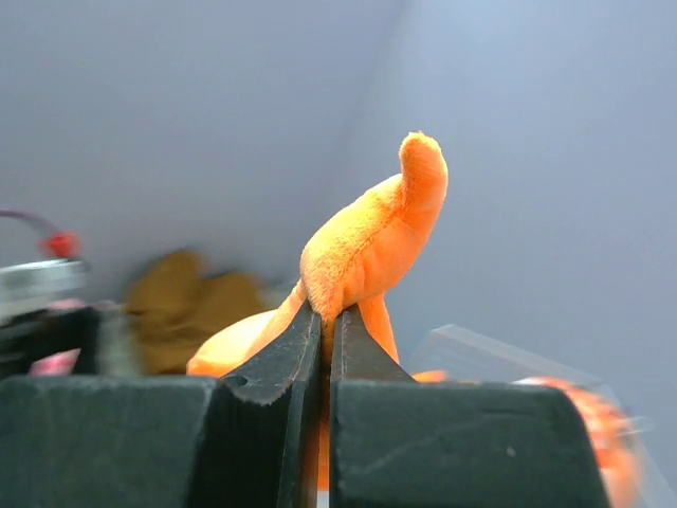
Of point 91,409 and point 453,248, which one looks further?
point 453,248

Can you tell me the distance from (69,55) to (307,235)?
0.65 m

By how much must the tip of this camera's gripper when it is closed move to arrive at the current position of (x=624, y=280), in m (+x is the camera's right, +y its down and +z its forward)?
(0.407, 0.024, 0.446)

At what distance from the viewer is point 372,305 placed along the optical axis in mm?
131

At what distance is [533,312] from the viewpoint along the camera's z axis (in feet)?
2.28

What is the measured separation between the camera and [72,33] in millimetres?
584

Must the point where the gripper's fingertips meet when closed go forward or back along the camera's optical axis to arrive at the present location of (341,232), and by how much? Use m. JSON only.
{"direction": "back", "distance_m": 0.023}

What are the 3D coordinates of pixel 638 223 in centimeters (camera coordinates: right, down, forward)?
(40.9, -3.9, 57.7)

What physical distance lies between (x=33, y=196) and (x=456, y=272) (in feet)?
2.49

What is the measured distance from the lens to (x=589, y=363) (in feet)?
2.09

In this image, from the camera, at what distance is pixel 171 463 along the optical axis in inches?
1.17

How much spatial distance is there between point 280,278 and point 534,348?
2.405ft

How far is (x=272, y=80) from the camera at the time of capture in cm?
80.3

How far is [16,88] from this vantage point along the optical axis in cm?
58.9

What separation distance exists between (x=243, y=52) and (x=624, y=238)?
0.69 meters

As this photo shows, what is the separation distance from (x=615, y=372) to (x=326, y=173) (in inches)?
28.75

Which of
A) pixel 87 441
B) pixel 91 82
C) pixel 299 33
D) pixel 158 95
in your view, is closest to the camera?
pixel 87 441

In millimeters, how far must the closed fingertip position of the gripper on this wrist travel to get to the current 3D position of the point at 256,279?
1045

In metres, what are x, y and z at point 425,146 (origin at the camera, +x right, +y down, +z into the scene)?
(0.023, -0.030, 0.120)

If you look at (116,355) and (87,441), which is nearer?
(87,441)

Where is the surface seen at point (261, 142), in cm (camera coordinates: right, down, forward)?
(-18.0, -23.2, 88.1)

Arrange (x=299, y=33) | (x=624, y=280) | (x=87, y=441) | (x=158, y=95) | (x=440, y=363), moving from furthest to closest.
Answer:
(x=440, y=363)
(x=299, y=33)
(x=158, y=95)
(x=624, y=280)
(x=87, y=441)

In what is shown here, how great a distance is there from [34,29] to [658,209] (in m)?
0.88

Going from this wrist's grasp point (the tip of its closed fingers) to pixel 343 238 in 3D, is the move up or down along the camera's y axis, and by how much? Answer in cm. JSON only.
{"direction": "up", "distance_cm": 2.2}

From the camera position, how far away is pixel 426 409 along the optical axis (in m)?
0.03

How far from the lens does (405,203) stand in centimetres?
12.8
